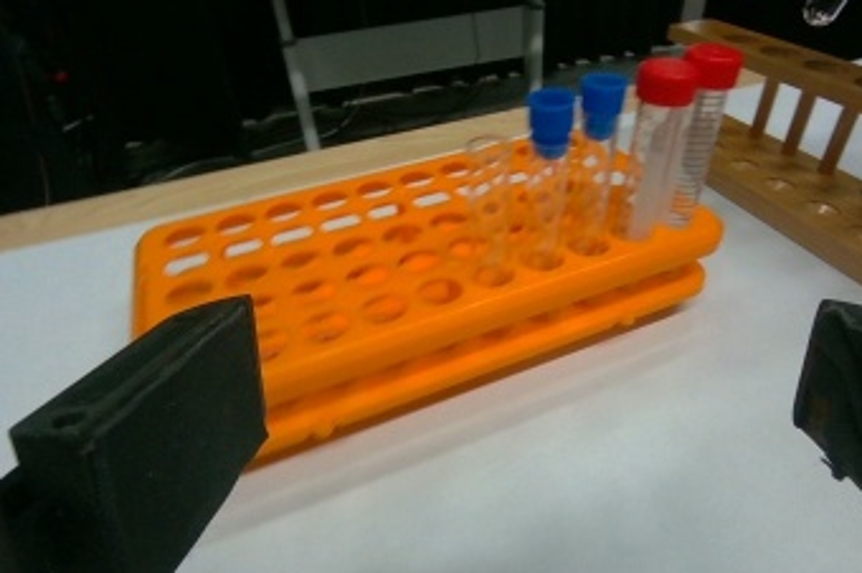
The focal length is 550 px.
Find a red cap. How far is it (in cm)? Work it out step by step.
Pixel: (668, 74)
Edges: (637, 82), (695, 82)
Size in the image = 695 - 637 = 58 px
Actual size ≈ 1.9 cm
Depth = focal length · actual size / size in the image = 550 · 1.9 / 58 = 18.0 cm
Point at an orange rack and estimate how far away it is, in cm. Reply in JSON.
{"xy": [351, 252], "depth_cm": 24.3}
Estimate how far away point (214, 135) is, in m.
1.582
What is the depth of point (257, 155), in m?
1.841
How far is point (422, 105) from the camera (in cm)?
212.4
